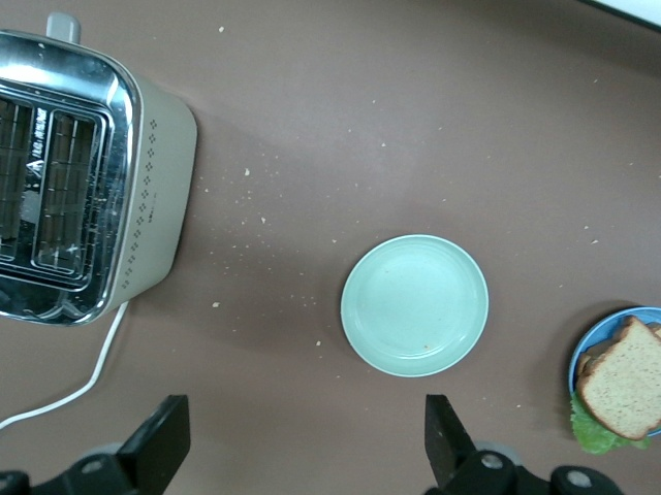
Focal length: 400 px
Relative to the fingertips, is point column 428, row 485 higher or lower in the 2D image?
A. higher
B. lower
B. lower
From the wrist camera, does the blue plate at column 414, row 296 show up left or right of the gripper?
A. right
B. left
A. right
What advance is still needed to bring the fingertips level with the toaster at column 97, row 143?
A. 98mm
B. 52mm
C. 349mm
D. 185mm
D. 185mm
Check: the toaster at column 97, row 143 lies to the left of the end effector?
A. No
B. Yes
B. Yes
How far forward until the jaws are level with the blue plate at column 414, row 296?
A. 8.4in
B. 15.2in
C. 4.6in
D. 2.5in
B. 15.2in
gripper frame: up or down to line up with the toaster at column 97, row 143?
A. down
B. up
B. up
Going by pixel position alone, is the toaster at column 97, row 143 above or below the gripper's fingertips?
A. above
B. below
A. above
